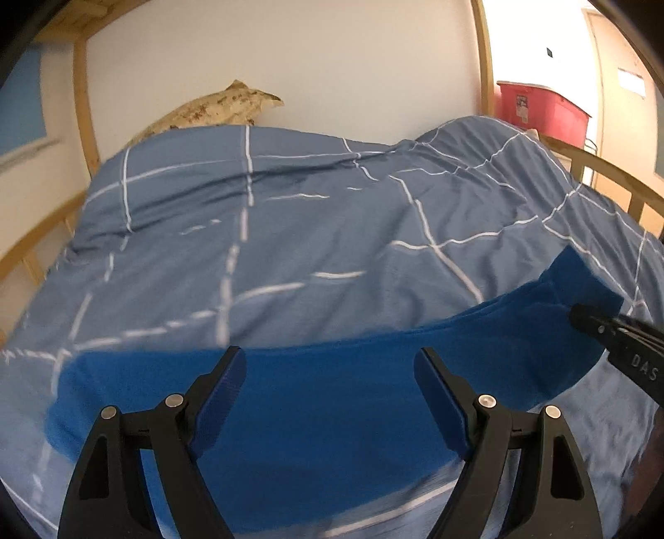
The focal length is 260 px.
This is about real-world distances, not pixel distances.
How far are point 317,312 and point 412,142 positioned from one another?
88.7 centimetres

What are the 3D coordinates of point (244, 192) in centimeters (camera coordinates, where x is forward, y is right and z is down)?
(57.0, -20.6, -21.8)

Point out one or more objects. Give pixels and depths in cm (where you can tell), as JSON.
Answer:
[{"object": "red storage bin", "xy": [540, 108]}, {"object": "blue checked duvet", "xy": [291, 232], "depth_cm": 37.8}, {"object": "rail", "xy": [624, 179]}, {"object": "post", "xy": [83, 108]}, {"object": "tan patterned pillow", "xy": [216, 112], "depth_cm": 52.8}]

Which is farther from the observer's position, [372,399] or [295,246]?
[295,246]

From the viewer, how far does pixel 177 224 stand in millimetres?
482

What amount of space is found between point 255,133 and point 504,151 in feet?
2.514

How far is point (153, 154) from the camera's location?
0.468m

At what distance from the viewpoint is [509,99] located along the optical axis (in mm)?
749

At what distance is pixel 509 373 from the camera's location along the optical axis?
0.172 meters

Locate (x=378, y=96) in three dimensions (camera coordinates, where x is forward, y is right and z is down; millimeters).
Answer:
(821, 199, -750)

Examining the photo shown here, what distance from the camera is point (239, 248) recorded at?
36.2 cm

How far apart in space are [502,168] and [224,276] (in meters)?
0.775

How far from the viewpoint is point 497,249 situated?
0.343m

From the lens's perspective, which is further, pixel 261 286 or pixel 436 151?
pixel 436 151

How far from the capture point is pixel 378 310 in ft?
0.894

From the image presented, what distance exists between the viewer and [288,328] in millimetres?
267
